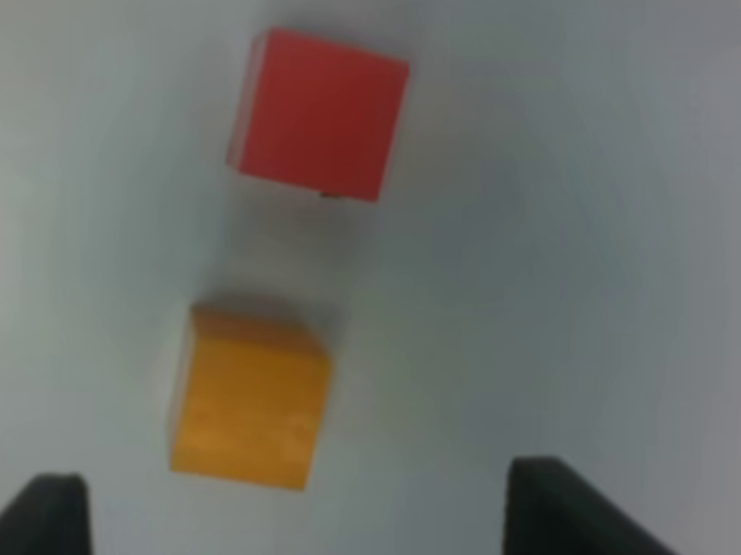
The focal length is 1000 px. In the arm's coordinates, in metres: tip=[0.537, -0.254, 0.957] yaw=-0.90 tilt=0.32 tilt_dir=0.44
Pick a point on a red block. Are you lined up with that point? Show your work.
Red block: at (319, 100)
Going straight down, the gripper lands at: (194, 306)
Offset right in the picture ≈ 0.033 m
Offset up in the picture ≈ 0.062 m
Picture right, in the arm's axes = (cos(yaw), sin(yaw)) = (cos(-0.90), sin(-0.90)) = (0.622, -0.783)
Picture up, in the arm's axes = (-sin(yaw), cos(yaw)) = (0.783, 0.622)
Move = offset right × picture right + offset up × picture up = 0.033 × (0.622, -0.783) + 0.062 × (0.783, 0.622) = (0.069, 0.013) m
New position = tip + move = (0.537, -0.254) + (0.069, 0.013) = (0.606, -0.241) m
Length of the move = √(0.069² + 0.013²) = 0.070 m
Lined up (within 0.02 m)? 0.070 ≥ 0.02, so no
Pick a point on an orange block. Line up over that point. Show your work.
Orange block: at (253, 385)
Going straight down, the gripper lands at: (194, 306)
Offset right in the picture ≈ 0.016 m
Offset up in the picture ≈ -0.019 m
Picture right, in the arm's axes = (cos(yaw), sin(yaw)) = (cos(-0.90), sin(-0.90)) = (0.622, -0.783)
Picture up, in the arm's axes = (-sin(yaw), cos(yaw)) = (0.783, 0.622)
Move = offset right × picture right + offset up × picture up = 0.016 × (0.622, -0.783) + (-0.019) × (0.783, 0.622) = (-0.005, -0.024) m
New position = tip + move = (0.537, -0.254) + (-0.005, -0.024) = (0.532, -0.278) m
Length of the move = √((-0.005)² + (-0.024)²) = 0.025 m
Lined up before moving (within 0.02 m)? 0.025 ≥ 0.02, so no
